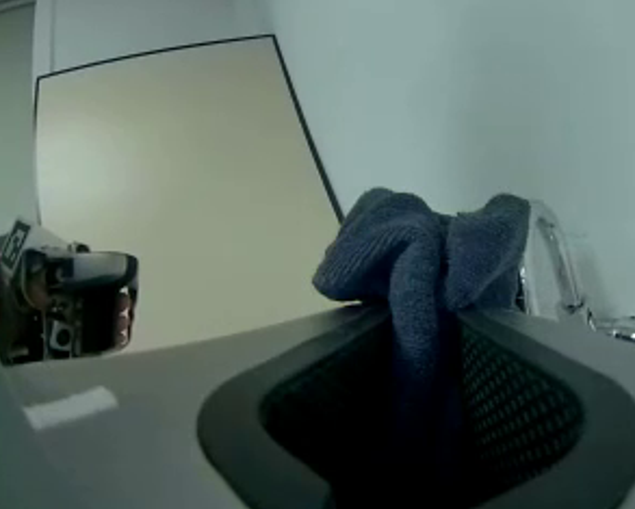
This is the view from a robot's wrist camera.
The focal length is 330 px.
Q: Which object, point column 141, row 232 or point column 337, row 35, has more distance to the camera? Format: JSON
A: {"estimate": "point column 141, row 232"}
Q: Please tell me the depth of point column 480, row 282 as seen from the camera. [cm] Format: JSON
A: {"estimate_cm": 9.2}
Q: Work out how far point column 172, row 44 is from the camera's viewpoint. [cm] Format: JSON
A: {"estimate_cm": 138.5}
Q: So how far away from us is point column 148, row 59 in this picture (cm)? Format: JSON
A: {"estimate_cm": 107.6}
